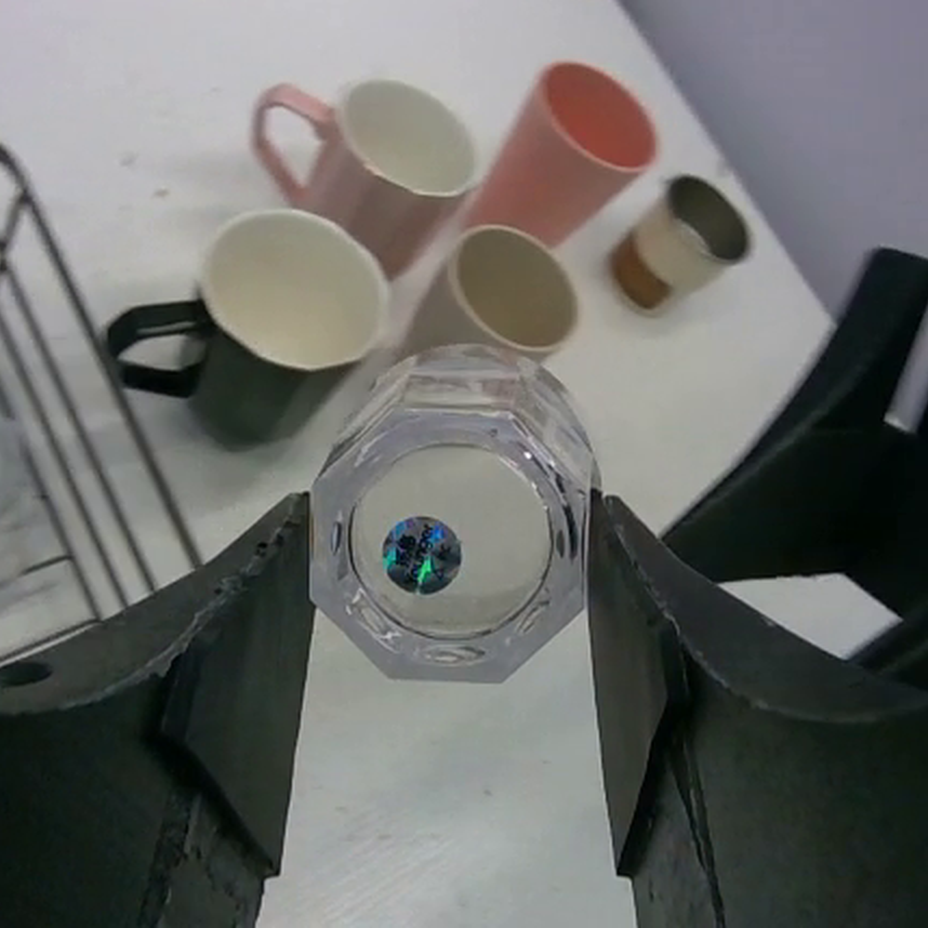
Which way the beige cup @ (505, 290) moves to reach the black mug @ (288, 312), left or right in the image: left.
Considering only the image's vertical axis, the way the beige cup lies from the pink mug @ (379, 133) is down.
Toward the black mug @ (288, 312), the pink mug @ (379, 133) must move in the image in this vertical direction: down.
